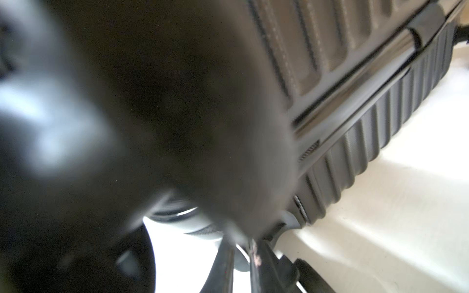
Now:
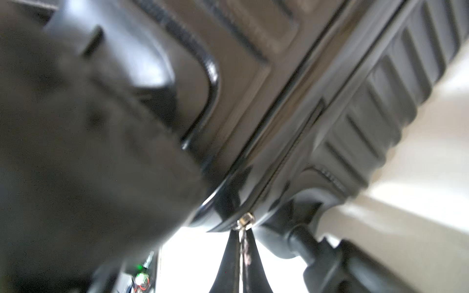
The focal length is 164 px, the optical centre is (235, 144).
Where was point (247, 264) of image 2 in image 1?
moved
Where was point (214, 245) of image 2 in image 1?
[168, 236]
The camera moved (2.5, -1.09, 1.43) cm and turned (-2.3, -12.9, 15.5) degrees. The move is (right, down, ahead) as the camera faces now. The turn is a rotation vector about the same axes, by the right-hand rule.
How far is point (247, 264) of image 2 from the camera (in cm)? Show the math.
In image 1: it moved, so can't triangulate
Estimated depth ≈ 6.6 cm
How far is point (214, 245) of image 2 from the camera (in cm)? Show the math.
In image 1: (168, 236)
Lens distortion: small, but non-square pixels can throw off triangulation
Estimated depth ≈ 26.1 cm
